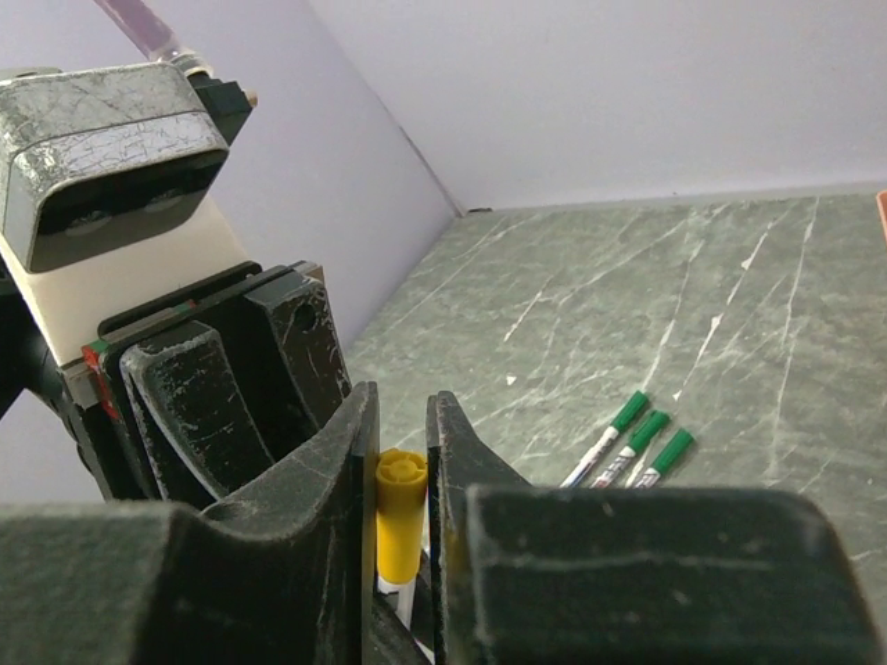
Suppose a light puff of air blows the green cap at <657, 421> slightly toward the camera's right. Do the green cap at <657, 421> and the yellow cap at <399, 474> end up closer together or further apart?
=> Further apart.
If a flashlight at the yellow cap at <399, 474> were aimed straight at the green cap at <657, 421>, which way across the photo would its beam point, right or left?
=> Right.
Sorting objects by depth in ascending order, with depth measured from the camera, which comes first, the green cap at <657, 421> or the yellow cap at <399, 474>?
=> The yellow cap.
